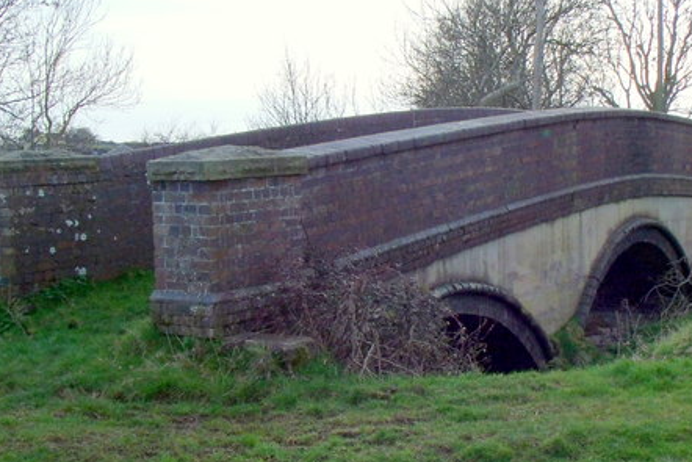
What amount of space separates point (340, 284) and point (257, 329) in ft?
2.26

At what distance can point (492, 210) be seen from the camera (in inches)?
418

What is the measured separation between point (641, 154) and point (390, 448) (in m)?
10.1

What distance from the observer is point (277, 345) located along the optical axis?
6.72 metres

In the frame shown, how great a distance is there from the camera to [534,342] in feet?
38.7

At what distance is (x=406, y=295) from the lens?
299 inches

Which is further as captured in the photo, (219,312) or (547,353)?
(547,353)

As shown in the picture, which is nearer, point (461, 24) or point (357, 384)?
point (357, 384)

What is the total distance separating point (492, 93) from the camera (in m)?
27.0

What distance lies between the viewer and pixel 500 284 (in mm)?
10879

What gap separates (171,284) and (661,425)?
10.9 feet

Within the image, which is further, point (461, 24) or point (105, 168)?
point (461, 24)

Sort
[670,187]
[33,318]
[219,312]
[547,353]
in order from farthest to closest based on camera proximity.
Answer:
[670,187]
[547,353]
[33,318]
[219,312]

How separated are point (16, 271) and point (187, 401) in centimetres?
276

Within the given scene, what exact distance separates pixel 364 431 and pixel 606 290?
11.3 m

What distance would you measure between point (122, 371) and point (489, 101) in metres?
20.8

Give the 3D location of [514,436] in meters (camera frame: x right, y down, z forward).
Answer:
(0.88, 1.07, 5.46)

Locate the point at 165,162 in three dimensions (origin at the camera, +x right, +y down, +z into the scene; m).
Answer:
(-1.21, -0.46, 7.02)

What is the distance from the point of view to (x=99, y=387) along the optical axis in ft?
21.8

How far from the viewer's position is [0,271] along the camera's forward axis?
8.36 m

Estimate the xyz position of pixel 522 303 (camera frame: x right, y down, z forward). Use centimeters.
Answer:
(193, 79, 1143)

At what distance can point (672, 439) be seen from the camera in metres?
5.40

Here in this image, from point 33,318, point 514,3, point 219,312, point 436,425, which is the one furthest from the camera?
point 514,3
